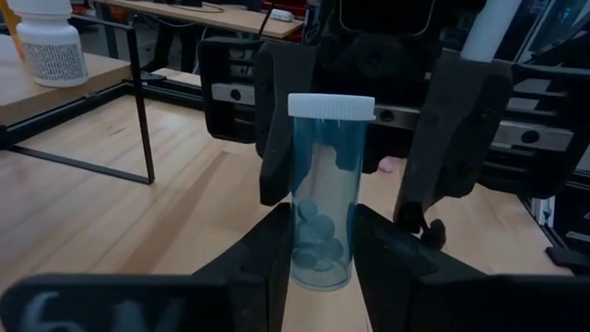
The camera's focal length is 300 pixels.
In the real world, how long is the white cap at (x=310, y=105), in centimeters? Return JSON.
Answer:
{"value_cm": 2.6}
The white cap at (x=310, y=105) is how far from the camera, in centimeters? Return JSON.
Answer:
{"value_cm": 8.8}
